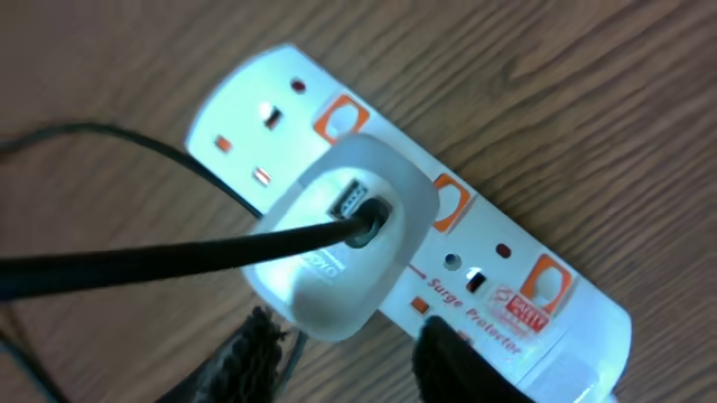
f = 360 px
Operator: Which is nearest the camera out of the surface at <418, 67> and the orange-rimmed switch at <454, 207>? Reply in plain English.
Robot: Of the two, the surface at <418, 67> and the orange-rimmed switch at <454, 207>, the one nearest the camera is the orange-rimmed switch at <454, 207>.
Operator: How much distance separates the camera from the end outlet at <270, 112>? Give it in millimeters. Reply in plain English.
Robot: The z-distance from the camera to the end outlet at <270, 112> is 154 millimeters.
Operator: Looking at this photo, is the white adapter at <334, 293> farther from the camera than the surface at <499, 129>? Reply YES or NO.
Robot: NO
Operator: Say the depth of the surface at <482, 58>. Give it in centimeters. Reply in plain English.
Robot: The surface at <482, 58> is at a depth of 17.0 centimeters.
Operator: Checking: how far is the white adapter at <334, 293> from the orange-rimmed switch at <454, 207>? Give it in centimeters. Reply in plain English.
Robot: Between the white adapter at <334, 293> and the orange-rimmed switch at <454, 207>, the distance is 6.3 centimeters.
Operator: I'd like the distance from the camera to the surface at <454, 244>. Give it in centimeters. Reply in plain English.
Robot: The surface at <454, 244> has a depth from the camera of 14.9 centimeters.
